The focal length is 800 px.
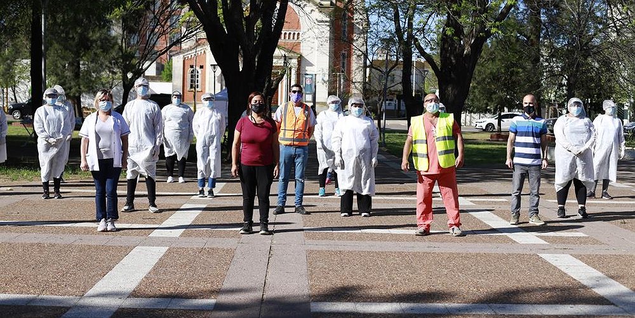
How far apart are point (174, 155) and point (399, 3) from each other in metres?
7.99

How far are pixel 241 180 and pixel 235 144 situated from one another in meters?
0.45

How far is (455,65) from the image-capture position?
22.4 m

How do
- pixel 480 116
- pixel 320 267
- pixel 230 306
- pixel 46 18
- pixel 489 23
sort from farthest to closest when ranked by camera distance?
pixel 480 116, pixel 46 18, pixel 489 23, pixel 320 267, pixel 230 306

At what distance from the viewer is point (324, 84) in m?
61.8

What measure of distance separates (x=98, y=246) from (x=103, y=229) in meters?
1.05

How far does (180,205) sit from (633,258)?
6863 mm

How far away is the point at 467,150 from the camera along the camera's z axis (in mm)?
33625

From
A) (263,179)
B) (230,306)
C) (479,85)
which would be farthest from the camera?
(479,85)

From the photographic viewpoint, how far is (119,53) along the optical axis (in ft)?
141

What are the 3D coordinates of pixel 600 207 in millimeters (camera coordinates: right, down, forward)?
(4844, 832, 13711)

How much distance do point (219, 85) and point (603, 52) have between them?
154 ft

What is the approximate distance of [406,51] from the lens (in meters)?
24.3

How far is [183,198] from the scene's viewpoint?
45.0 ft

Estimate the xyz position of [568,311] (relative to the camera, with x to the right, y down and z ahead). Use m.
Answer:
(1.93, 1.17, 6.14)

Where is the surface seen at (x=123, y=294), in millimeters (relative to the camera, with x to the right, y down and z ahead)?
(-1562, 1091, 6445)

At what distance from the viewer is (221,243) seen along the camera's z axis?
29.3ft

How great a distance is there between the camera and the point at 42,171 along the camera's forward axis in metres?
13.2

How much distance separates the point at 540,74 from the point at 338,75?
2414 centimetres

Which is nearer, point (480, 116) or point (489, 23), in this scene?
point (489, 23)

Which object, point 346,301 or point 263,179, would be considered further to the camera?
point 263,179

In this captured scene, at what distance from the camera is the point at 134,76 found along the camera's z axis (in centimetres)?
3956

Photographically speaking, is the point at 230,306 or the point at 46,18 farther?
the point at 46,18
